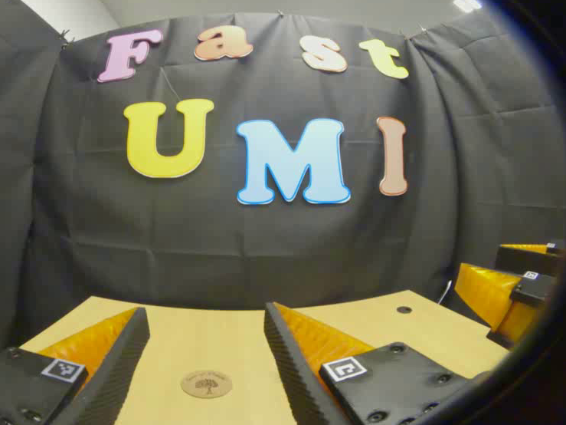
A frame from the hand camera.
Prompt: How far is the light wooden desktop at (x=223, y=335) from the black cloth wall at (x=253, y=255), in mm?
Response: Around 366 millimeters, point to point.

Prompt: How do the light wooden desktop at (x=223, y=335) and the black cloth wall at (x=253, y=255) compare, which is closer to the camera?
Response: The light wooden desktop.

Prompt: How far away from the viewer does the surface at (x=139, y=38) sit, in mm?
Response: It's about 768 millimeters away.

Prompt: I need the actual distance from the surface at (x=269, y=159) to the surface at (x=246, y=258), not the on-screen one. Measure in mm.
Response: 414 millimeters or so.

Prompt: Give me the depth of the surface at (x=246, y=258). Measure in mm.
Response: 870 millimeters from the camera.

